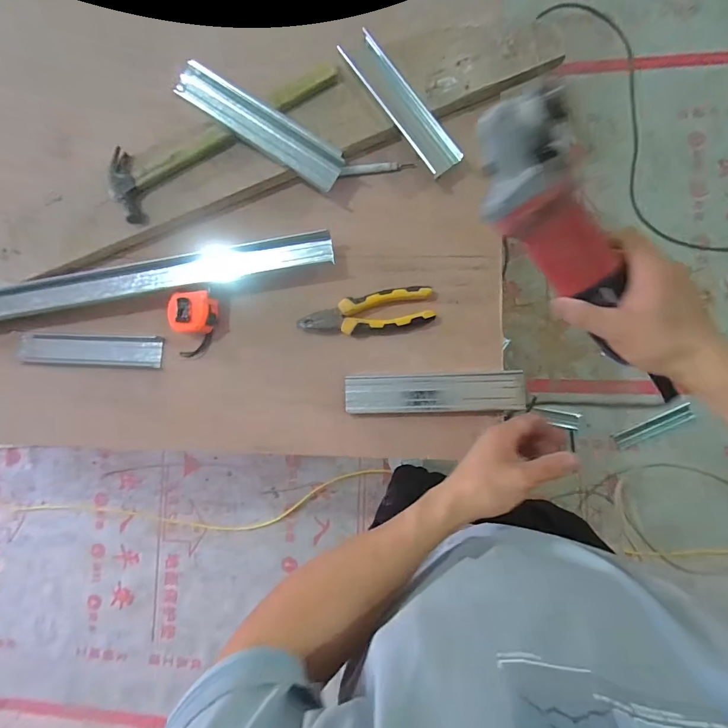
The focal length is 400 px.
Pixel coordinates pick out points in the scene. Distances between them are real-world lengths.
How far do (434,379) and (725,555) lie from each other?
129.5 centimetres

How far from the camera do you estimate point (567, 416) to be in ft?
4.00

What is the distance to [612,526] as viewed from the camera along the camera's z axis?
1.21 metres

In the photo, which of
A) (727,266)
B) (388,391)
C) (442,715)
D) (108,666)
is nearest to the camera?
(442,715)

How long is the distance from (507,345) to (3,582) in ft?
6.16

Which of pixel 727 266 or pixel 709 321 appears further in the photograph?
pixel 727 266

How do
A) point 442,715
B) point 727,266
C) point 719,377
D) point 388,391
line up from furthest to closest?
point 727,266
point 388,391
point 719,377
point 442,715

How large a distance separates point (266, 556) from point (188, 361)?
963 mm

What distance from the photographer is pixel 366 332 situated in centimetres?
56.3

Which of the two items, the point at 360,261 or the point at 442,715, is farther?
the point at 360,261

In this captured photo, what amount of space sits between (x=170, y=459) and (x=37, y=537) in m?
0.54

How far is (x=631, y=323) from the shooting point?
33.4 centimetres

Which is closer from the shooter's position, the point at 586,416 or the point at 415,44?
the point at 415,44

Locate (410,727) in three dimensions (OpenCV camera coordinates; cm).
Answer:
(2.2, 17.2, 19.0)

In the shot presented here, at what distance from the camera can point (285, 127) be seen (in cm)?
55.6

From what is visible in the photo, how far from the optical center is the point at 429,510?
37.7 centimetres

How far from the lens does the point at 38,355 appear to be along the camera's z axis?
0.63 meters

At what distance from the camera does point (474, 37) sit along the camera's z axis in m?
0.56

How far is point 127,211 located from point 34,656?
5.345ft

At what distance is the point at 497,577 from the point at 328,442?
0.31 metres

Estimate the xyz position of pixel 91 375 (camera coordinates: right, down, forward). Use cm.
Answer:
(-43.0, 1.8, 63.1)

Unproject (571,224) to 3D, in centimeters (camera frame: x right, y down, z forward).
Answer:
(16.4, -11.0, 31.7)

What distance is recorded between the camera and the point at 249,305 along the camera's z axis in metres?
0.60
